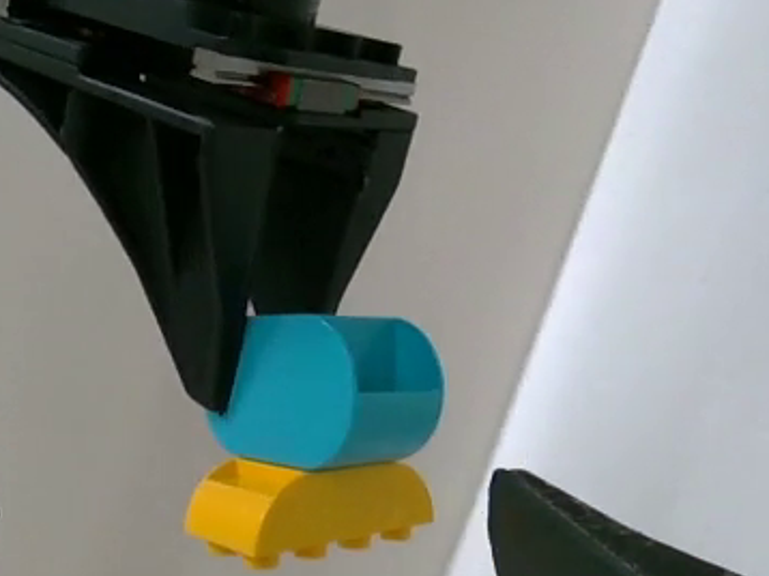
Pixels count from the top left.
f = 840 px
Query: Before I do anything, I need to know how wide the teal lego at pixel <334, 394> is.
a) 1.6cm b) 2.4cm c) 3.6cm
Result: c) 3.6cm
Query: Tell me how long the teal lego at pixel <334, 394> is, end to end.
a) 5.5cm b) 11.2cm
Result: a) 5.5cm
